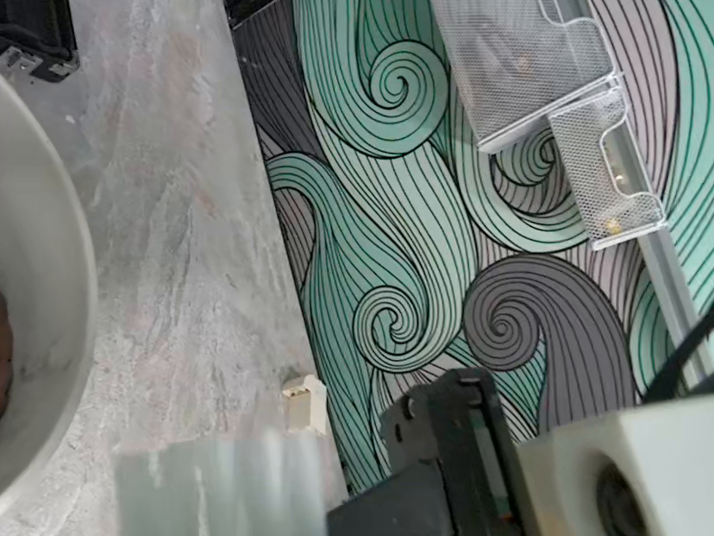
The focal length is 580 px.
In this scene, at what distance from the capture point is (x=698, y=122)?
0.651 metres

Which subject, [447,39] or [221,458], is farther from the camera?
[447,39]

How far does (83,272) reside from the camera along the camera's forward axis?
25.9cm

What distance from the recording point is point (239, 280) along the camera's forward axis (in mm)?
670

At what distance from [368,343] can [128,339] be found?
397 millimetres

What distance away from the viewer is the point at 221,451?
98 mm

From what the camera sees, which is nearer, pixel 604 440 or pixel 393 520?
pixel 604 440

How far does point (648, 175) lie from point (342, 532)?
617 mm

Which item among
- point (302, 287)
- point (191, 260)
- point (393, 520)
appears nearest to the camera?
point (393, 520)

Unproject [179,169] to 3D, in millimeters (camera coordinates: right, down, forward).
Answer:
(-198, -101, 626)

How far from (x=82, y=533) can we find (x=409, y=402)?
0.325m

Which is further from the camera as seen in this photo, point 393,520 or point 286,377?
point 286,377

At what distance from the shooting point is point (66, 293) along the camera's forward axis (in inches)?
10.32

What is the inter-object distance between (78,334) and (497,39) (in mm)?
606

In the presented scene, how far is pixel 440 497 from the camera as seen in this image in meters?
0.168

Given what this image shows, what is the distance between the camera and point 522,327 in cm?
73.8

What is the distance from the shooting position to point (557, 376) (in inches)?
28.59

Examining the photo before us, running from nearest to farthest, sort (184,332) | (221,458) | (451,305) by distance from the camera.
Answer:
(221,458) < (184,332) < (451,305)

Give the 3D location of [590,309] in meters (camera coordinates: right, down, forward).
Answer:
(0.268, 0.046, 0.705)

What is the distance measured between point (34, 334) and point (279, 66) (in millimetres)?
667

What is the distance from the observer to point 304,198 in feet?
2.796

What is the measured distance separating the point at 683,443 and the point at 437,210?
0.676 meters

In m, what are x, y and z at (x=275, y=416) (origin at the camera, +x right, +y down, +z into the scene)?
(-0.097, 0.160, 0.656)
